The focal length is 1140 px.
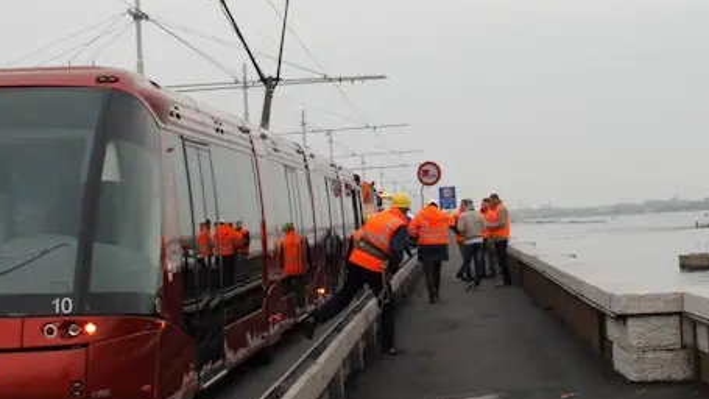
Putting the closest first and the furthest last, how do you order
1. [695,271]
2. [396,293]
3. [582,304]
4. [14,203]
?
[14,203] → [582,304] → [396,293] → [695,271]

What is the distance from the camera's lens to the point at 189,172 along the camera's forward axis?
9.99 metres

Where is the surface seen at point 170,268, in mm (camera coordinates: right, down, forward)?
(-1420, 535, 8815)

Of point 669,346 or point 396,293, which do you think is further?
point 396,293

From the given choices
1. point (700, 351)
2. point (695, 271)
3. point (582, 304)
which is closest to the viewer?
point (700, 351)

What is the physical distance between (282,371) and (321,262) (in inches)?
248

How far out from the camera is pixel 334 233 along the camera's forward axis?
22056 mm

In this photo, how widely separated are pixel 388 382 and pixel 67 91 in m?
5.08

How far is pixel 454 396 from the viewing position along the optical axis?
1097 centimetres

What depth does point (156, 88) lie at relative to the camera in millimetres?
9723

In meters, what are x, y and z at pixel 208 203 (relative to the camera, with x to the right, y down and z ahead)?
(-1.36, 0.04, 10.58)

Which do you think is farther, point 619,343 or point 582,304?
point 582,304

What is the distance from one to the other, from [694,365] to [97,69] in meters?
5.92

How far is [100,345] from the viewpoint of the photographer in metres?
7.90

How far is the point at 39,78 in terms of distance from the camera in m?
8.83

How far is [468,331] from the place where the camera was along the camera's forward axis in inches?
651

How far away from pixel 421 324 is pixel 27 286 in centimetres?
1046

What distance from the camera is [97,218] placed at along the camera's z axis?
8.28 meters

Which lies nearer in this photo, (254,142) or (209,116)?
(209,116)

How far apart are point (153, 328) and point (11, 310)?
3.32ft

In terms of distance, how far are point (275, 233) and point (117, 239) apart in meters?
6.35

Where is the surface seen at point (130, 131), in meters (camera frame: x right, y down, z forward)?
(-1.72, -0.52, 8.72)

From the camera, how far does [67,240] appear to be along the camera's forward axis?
26.8ft
